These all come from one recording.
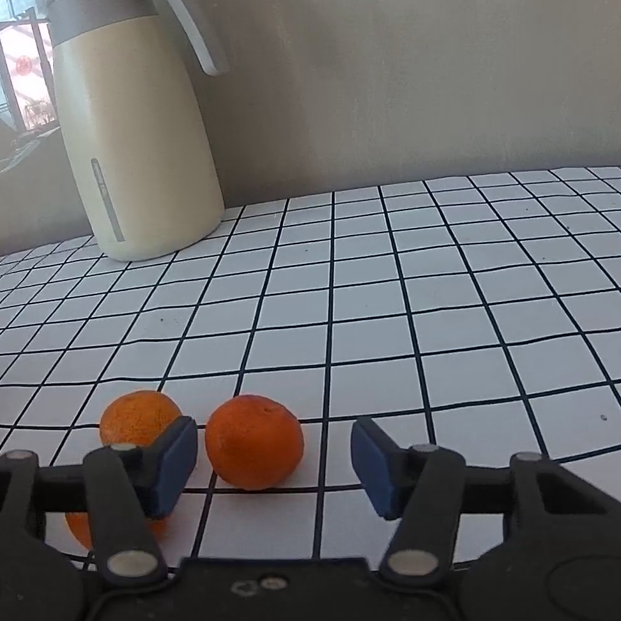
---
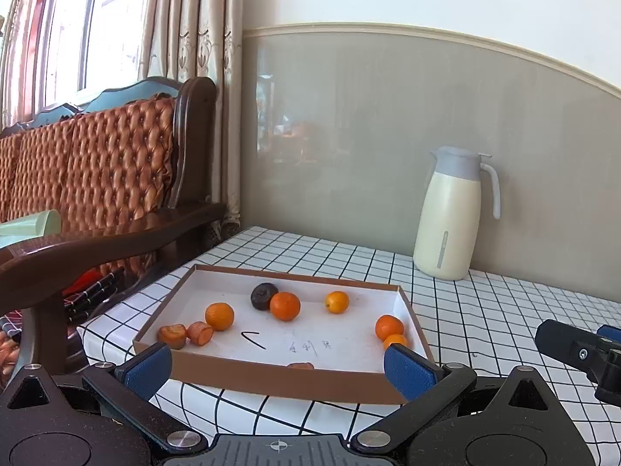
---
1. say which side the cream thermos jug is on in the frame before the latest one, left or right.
left
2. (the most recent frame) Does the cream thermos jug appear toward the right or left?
right
